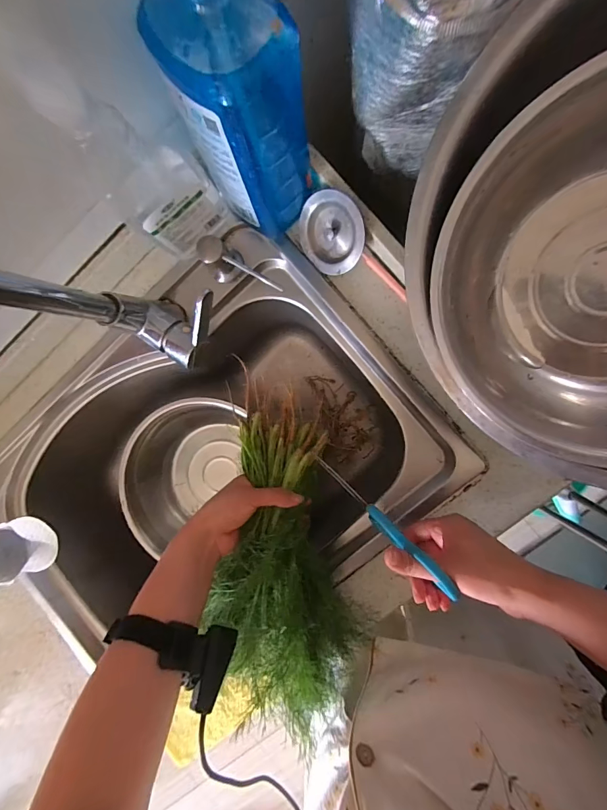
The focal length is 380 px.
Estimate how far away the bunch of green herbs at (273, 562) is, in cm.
42.9
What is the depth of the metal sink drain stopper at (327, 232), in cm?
41.3
